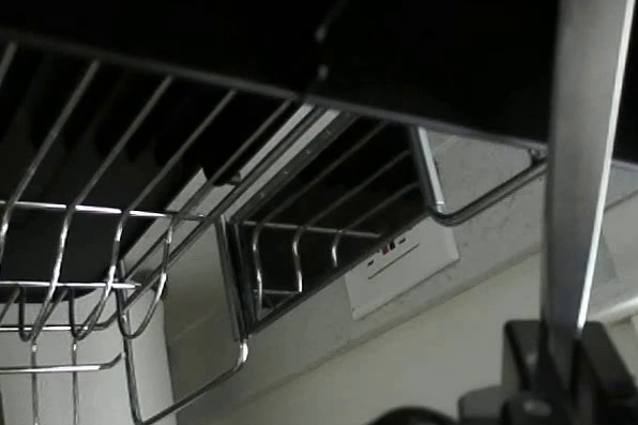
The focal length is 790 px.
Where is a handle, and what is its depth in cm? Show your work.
Position in the image: (587, 95)
Endpoints: (549, 138), (613, 147)
Span in pixels = √((613 − 549)² + (147 − 138)²) = 65 px
True span ≈ 1.1 cm
Distance from the camera = focal length × true span / span in pixels = 790 × 1.1 / 65 = 13.4 cm
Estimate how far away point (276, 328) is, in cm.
72.8
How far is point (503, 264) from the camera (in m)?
0.533
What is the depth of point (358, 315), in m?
0.637
